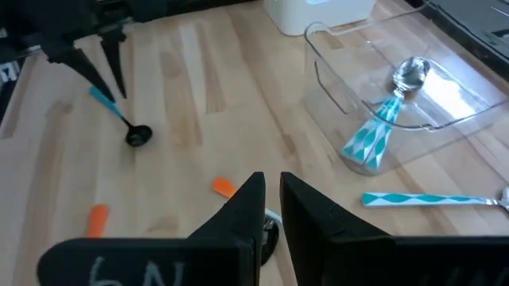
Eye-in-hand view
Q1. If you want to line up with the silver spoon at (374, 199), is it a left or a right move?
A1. Confirmed: right.

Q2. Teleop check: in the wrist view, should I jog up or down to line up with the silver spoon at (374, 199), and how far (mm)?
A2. Around 98 mm down, I think.

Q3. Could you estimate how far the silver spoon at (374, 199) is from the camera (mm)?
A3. Maybe 272 mm.

